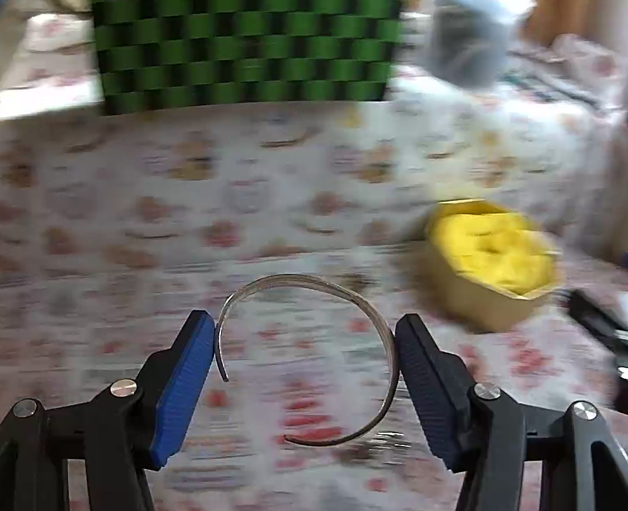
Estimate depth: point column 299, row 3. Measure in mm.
Approximately 147 millimeters.

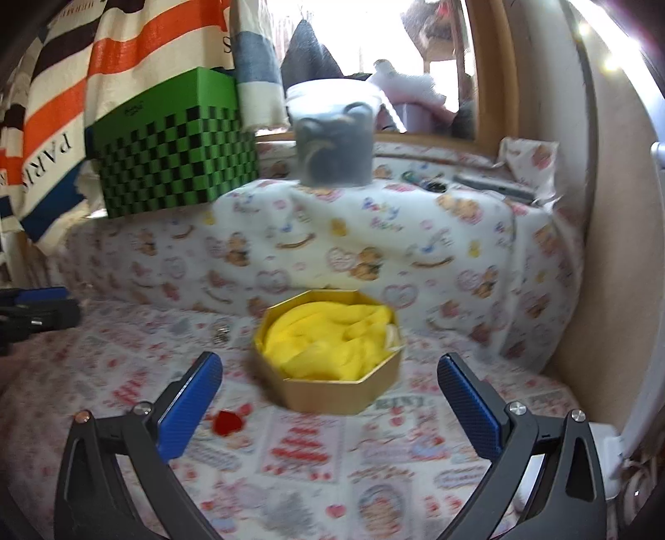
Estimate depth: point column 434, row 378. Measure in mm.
Approximately 199 millimeters.

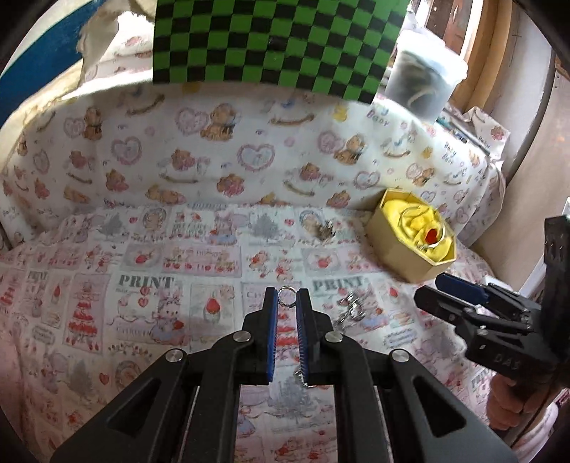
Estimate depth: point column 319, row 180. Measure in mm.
Approximately 233 millimeters.

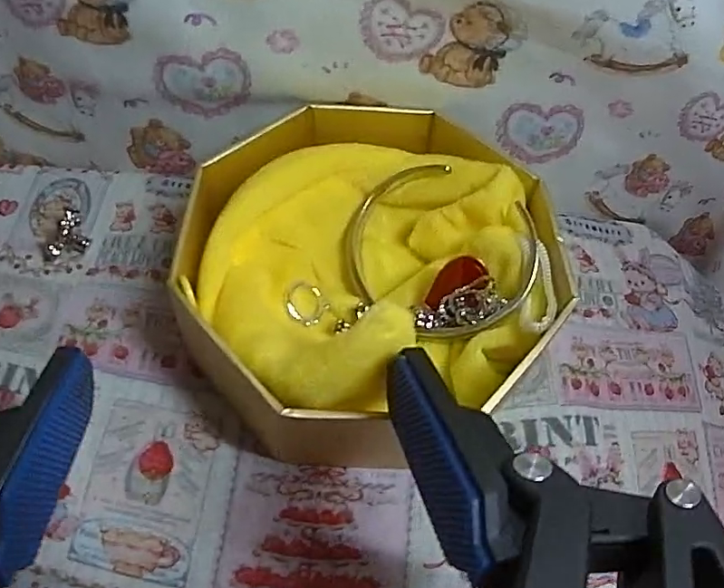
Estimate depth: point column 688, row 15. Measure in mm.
Approximately 148 millimeters.

